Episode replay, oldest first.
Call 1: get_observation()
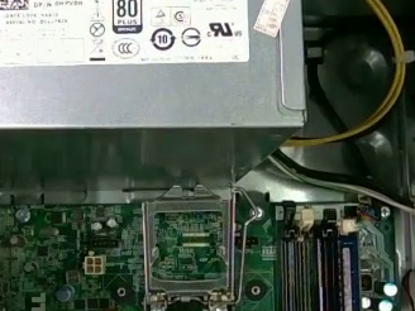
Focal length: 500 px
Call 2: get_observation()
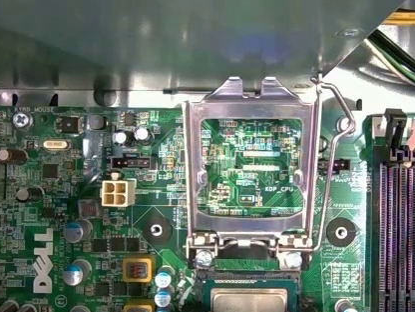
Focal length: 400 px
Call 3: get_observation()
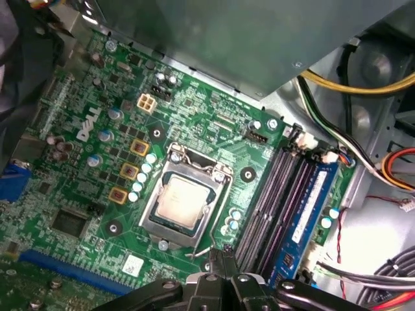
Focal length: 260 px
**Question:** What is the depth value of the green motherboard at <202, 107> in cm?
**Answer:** 19.4

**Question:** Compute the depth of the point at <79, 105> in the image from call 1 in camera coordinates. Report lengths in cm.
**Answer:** 14.5

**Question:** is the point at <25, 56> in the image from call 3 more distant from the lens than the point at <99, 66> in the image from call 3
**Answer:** No.

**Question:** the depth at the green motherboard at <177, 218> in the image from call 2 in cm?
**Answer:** 16.2

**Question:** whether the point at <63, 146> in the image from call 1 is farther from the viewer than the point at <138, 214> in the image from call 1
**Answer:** No.

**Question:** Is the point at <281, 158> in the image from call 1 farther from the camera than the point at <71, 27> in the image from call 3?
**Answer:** Yes.

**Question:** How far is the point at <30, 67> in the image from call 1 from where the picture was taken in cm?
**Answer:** 14.5

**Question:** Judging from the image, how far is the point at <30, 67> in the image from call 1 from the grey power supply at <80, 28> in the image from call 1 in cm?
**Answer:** 1.9

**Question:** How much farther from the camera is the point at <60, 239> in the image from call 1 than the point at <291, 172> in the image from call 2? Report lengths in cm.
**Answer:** 11.3

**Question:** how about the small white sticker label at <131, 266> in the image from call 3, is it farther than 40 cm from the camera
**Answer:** No.

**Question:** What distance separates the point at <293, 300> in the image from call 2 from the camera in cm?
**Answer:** 15.0

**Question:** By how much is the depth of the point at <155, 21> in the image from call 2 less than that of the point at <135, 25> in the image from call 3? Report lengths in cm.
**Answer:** 7.9

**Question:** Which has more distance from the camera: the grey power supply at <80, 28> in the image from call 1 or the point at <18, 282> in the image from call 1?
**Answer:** point at <18, 282> in the image from call 1

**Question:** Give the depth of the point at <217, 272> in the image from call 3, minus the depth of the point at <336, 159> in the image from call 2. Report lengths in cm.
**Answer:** -3.3

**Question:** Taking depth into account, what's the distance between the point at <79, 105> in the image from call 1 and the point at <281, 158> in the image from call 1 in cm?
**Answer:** 16.0

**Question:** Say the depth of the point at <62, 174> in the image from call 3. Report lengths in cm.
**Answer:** 18.1

